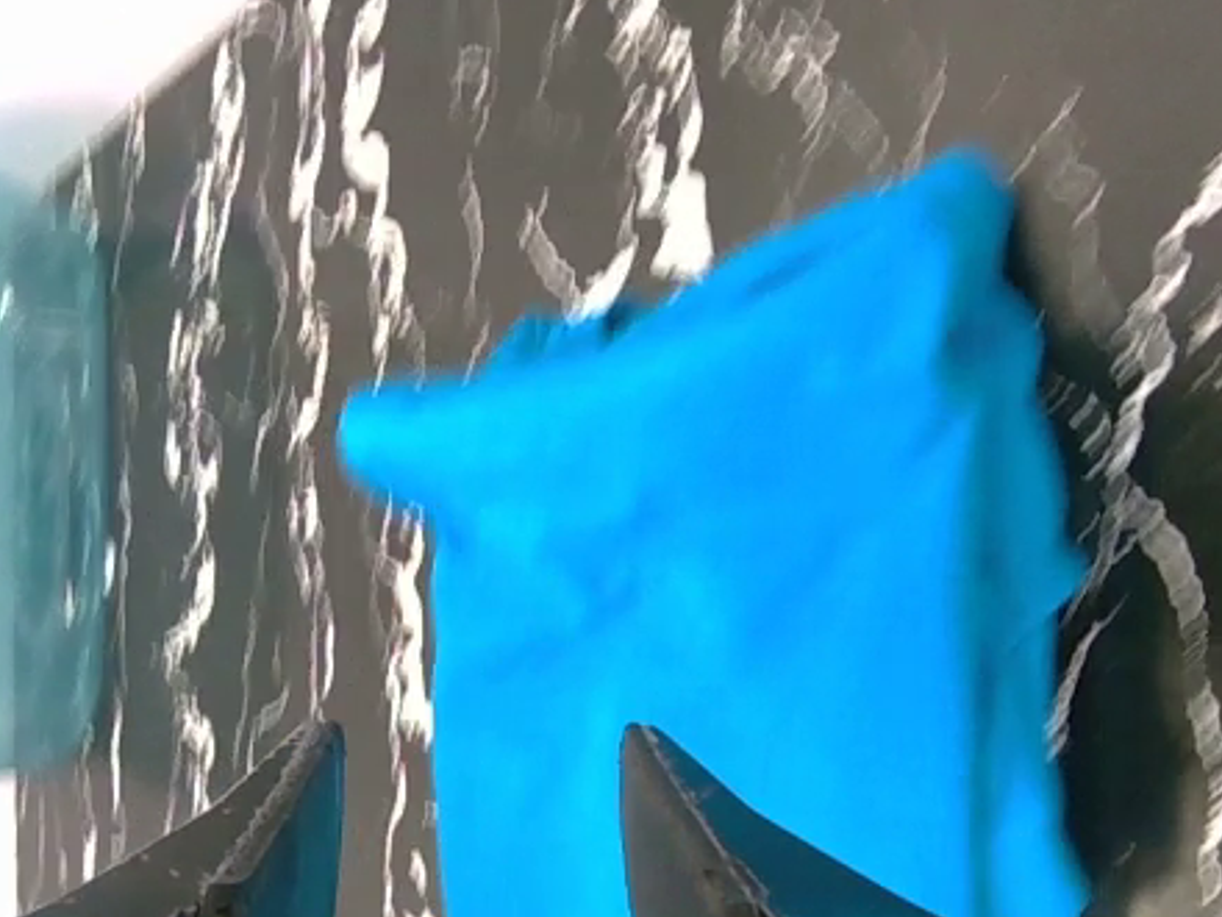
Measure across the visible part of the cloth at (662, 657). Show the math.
True span ≈ 16.0 cm
Endpoints: (434, 706), (1080, 568)
Apparent span = sqrt((1080 - 434)^2 + (706 - 568)^2) = 661 px
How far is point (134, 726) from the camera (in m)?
0.558
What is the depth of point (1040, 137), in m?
0.239
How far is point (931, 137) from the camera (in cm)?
25.7
